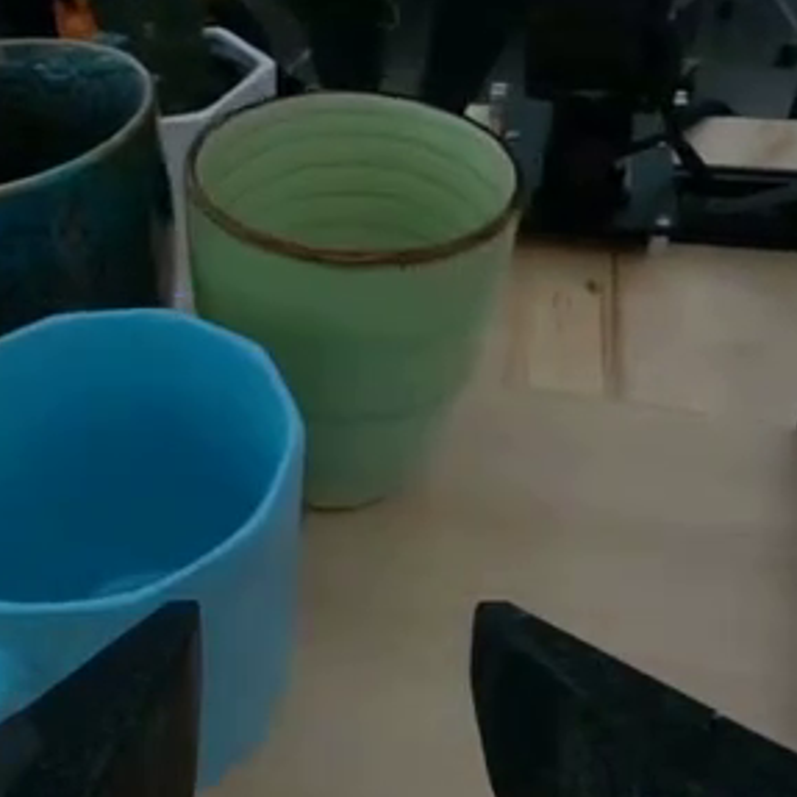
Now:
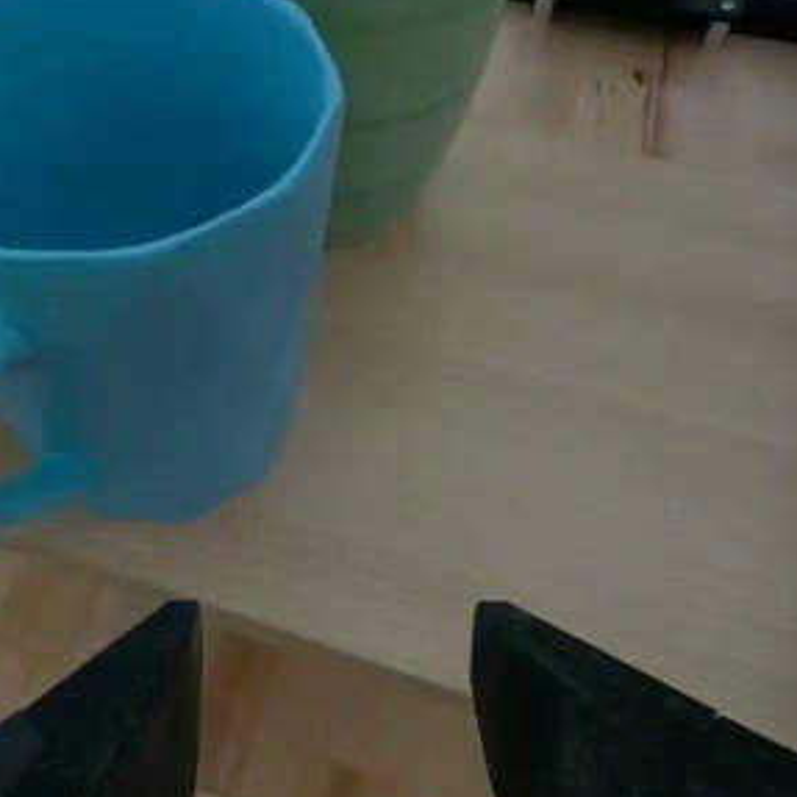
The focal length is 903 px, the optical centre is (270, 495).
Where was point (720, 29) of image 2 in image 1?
[660, 241]
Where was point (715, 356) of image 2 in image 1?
[679, 588]
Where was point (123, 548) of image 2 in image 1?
out of view
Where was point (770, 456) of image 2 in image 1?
[743, 686]
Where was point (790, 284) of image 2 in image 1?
[741, 511]
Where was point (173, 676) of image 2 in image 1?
on the gripper
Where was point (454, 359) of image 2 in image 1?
[434, 608]
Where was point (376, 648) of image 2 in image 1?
out of view
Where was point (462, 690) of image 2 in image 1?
out of view
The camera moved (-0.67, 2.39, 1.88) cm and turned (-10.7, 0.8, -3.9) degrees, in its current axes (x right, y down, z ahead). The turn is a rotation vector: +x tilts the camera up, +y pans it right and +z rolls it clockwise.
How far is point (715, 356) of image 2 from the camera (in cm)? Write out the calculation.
Same point in image 1: (679, 588)
Lens distortion: small
Corrected for the turn = (679, 588) rotated by (10.7, -0.8, 3.9) degrees = (661, 446)
Parallax in y = 446 - 356 = 90 px
Pixels from centre = 446 - 495 = -49 px
Depth = (focal length * move down - pixels from centre * move ahead) / parallax = (903 * 2.39 - (-49) * 1.88) / 90 = (2158.17 - (-92.12)) / 90 = 2250.29 / 90 = 25.0 cm
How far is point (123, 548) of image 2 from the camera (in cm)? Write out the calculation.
Same point in image 1: out of view, so can't triangulate
Depth by eye ~ 21.8 cm
